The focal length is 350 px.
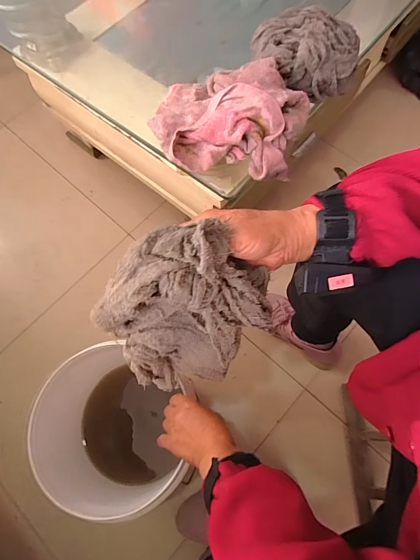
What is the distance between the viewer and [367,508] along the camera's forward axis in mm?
640

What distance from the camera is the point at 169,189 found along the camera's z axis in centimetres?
81.5

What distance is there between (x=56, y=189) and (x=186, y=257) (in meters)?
0.862

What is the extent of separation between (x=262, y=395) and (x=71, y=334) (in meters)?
0.487

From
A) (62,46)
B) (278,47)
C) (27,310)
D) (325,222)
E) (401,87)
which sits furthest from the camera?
(401,87)

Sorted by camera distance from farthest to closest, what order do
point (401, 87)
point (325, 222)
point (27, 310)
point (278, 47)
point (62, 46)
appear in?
point (401, 87), point (27, 310), point (62, 46), point (278, 47), point (325, 222)

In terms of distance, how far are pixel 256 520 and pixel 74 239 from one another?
32.13 inches

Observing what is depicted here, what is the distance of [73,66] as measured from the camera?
77.6 centimetres

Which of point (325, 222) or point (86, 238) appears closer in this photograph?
point (325, 222)

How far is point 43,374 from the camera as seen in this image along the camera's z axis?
827 mm

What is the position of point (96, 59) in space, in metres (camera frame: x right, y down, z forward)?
(-0.255, -0.494, 0.776)

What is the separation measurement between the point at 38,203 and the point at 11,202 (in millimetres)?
81

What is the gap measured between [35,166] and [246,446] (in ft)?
3.141

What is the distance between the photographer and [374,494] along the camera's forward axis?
65.5cm

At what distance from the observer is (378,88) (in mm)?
1019

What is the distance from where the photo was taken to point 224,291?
310mm

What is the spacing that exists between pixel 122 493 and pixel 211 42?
940 mm

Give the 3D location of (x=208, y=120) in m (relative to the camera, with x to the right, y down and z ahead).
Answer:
(-0.003, -0.205, 0.445)

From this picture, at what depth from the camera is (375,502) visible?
0.647 m

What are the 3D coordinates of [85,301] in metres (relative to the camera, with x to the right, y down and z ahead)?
(-0.318, 0.055, 0.882)

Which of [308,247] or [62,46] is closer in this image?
[308,247]

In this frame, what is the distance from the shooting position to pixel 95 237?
936 millimetres

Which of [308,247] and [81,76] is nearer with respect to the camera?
[308,247]
